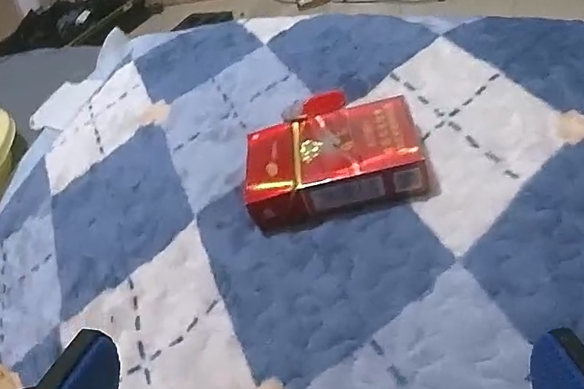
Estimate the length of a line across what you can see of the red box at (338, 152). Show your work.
Actual size: about 10.2 cm
Opposite edges: (246, 174), (420, 133)
Apparent size = sqrt((420 - 246)^2 + (174 - 133)^2) = 179 px
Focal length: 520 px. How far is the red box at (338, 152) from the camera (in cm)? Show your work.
Depth = focal length * actual size / apparent size = 520 * 10.2 / 179 = 29.6 cm
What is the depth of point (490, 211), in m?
0.266
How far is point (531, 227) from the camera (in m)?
0.249
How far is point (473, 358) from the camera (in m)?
0.211
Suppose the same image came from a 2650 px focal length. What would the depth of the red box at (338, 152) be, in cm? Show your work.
Depth = focal length * actual size / apparent size = 2650 * 10.2 / 179 = 151.0 cm
